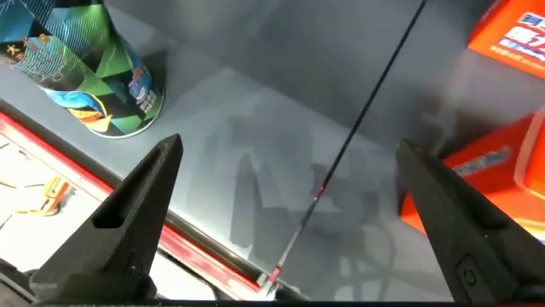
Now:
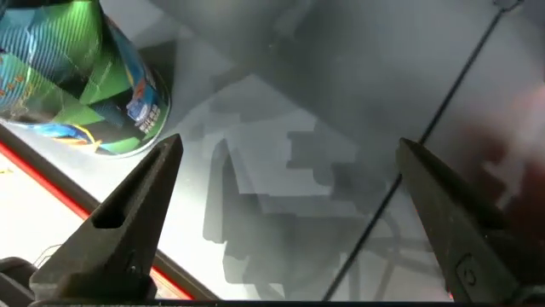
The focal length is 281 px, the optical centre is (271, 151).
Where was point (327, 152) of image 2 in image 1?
[290, 117]
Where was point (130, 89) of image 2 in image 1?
[130, 70]
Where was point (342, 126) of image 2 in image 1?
[301, 97]
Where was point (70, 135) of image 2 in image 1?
[89, 105]
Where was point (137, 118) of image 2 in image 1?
[138, 97]
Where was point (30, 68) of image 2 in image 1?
[65, 46]
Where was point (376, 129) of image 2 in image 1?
[330, 97]
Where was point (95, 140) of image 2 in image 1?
[107, 113]
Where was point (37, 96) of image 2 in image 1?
[69, 67]
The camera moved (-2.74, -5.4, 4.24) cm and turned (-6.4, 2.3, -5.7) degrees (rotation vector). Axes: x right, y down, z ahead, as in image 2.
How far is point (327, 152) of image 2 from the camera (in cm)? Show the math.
In image 1: (290, 117)
Lens distortion: small
Corrected for the turn = (290, 117) rotated by (6.4, -2.3, 5.7) degrees = (284, 86)
Disparity in y = 86 - 152 = -66 px
Pixels from centre = 86 - 151 = -65 px
Depth = (focal length · move down - pixels from centre · move ahead) / disparity = (281 · (-5.4) - (-65) · 4.24) / (-66) = (-1517.4 - (-275.6)) / (-66) = -1241.8 / (-66) = 18.8 cm
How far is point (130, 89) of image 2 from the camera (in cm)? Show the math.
In image 1: (130, 70)
Lens distortion: small
Corrected for the turn = (130, 70) rotated by (6.4, -2.3, 5.7) degrees = (120, 17)
Disparity in y = 17 - 89 = -72 px
Pixels from centre = 17 - 151 = -134 px
Depth = (focal length · move down - pixels from centre · move ahead) / disparity = (281 · (-5.4) - (-134) · 4.24) / (-72) = (-1517.4 - (-568.16)) / (-72) = -949.24 / (-72) = 13.2 cm
